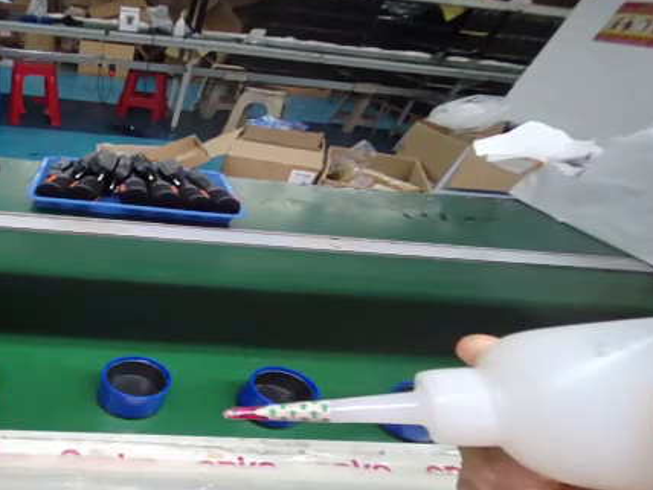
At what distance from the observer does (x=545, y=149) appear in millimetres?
1349

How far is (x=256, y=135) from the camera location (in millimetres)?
2502

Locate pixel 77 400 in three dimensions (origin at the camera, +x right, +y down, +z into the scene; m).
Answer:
(-0.210, 0.185, 0.379)

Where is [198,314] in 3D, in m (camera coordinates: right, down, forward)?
(-0.161, 0.121, 0.653)

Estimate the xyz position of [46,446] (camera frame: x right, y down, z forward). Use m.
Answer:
(-0.191, 0.196, 0.290)

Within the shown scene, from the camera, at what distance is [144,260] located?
2.051 ft

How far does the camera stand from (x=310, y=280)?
2.368 ft

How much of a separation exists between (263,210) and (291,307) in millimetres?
262

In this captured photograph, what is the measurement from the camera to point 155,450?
32.8 centimetres

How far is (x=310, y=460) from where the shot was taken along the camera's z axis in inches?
15.13

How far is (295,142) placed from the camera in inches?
101.14

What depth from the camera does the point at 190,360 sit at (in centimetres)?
54.7

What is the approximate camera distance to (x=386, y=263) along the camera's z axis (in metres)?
0.77
